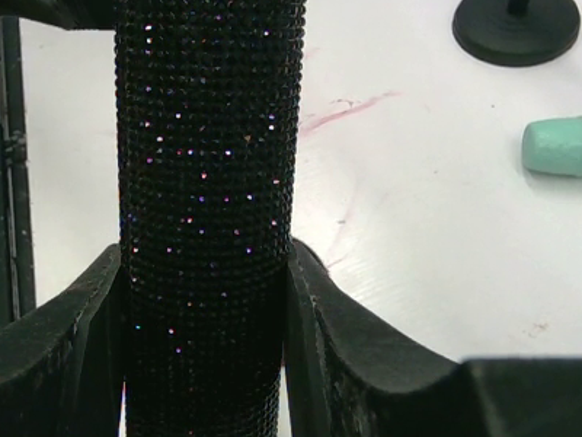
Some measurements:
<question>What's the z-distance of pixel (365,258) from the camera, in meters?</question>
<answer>0.453 m</answer>
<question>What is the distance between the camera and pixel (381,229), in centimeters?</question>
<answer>46.4 cm</answer>
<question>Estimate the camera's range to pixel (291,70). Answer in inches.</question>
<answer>4.2 in</answer>
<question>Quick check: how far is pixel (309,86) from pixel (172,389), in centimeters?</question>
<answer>46.6 cm</answer>
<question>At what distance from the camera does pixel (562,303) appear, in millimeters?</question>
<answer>416 mm</answer>
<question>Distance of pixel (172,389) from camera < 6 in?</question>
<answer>Yes</answer>
